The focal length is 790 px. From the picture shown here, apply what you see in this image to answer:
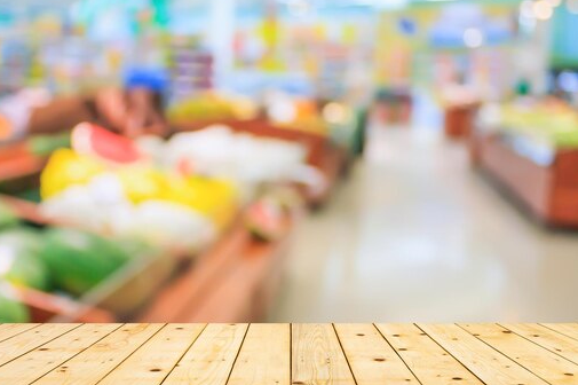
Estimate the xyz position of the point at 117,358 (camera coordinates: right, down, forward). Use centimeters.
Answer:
(-49, 47, 226)

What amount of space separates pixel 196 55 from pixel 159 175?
1.29 meters

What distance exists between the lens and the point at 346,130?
205 inches

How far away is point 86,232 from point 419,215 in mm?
2337

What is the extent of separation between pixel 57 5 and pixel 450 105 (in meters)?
1.85

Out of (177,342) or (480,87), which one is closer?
(177,342)

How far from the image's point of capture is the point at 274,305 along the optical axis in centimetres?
313

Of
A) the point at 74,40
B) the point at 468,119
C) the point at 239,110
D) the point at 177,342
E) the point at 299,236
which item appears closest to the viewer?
the point at 177,342

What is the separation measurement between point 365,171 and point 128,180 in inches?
116

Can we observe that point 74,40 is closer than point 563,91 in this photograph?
Yes

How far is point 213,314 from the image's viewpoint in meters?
2.52

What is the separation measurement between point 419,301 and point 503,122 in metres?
4.96

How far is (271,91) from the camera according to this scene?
4448mm

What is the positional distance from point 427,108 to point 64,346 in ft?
7.06

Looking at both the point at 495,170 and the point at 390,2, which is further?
the point at 495,170

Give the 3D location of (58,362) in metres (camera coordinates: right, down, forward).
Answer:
(-0.64, 0.47, 2.20)

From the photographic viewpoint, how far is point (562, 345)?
8.59 feet

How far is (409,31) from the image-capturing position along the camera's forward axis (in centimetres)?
352

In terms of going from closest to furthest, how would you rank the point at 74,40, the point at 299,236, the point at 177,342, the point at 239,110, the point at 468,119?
the point at 177,342 → the point at 74,40 → the point at 299,236 → the point at 239,110 → the point at 468,119

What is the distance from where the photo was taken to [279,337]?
101 inches

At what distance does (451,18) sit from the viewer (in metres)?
3.27

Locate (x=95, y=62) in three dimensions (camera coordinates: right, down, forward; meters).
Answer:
(-0.85, -0.57, 3.49)

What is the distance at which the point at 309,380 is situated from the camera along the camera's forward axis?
2014mm
